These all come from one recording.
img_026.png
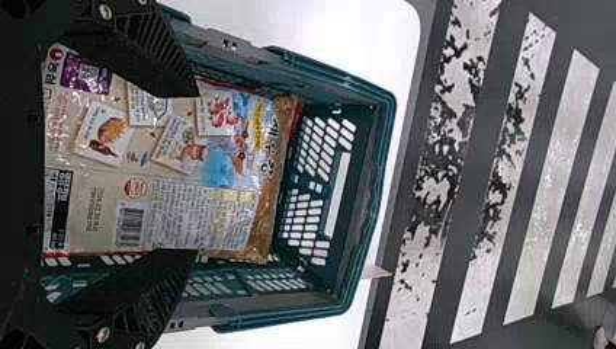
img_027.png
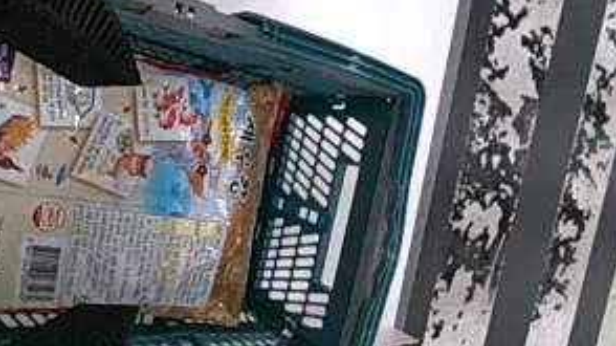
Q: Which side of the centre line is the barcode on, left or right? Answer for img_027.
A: left
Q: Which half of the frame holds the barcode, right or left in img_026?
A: left
